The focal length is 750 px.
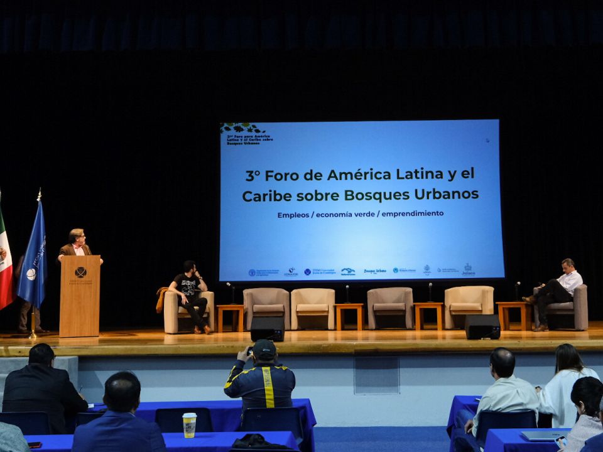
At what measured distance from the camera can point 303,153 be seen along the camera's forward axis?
10.1 m

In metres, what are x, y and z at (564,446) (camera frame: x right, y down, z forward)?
(1.10, 0.93, 3.14)

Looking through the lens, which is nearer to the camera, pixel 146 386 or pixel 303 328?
pixel 146 386

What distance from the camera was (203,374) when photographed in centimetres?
690

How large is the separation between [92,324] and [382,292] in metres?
3.65

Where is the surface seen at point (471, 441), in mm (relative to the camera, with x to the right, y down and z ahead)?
(977, 1241, 4297)

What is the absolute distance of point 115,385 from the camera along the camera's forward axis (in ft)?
9.51

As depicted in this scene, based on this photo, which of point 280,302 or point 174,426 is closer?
point 174,426

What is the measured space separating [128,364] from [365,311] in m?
4.67

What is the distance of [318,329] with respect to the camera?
9.43m

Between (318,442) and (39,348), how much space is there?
269 cm

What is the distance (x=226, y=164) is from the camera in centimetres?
1006

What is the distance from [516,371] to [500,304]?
201 cm

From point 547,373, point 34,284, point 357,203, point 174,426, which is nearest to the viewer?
point 174,426

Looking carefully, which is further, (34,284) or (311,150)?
(311,150)

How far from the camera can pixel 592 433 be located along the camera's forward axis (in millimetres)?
2883

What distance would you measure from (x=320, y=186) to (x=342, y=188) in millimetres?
305

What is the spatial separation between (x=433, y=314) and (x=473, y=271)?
122cm

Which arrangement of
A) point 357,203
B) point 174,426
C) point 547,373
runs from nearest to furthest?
point 174,426
point 547,373
point 357,203

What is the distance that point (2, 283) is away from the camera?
8.07 m

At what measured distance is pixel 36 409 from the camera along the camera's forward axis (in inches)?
171

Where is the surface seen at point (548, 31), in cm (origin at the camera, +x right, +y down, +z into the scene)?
(277, -218, 836)

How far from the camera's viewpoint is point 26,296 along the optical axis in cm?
807
